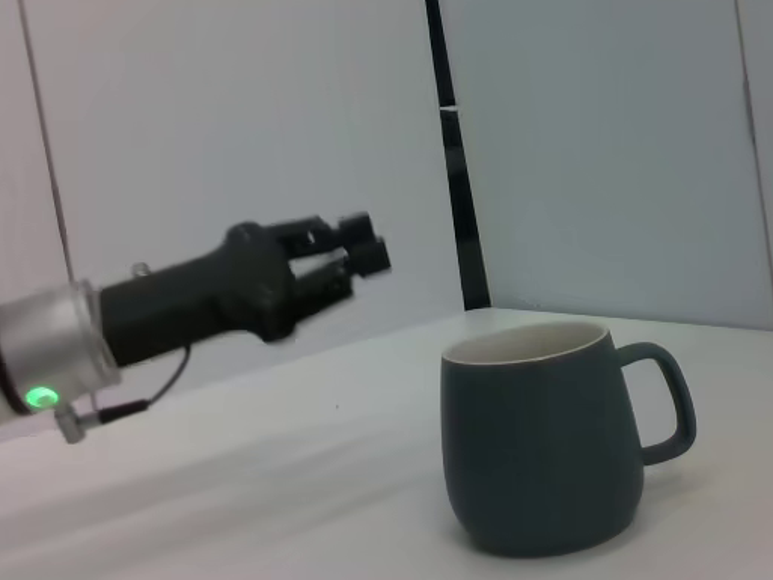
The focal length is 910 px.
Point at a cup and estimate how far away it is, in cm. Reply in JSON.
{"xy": [546, 458], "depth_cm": 39.1}
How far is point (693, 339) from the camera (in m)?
0.748
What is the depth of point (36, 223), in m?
0.769
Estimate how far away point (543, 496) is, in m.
0.391
